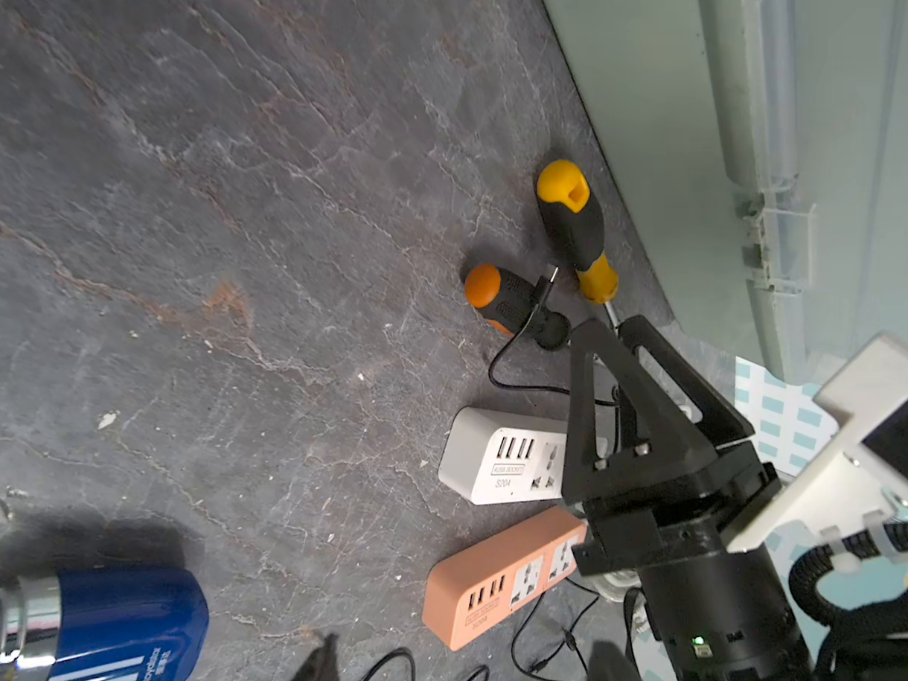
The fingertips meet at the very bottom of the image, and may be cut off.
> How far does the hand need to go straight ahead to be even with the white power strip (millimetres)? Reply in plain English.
Approx. 198 millimeters.
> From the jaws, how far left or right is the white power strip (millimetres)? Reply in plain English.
Roughly 29 millimeters right for the white power strip.
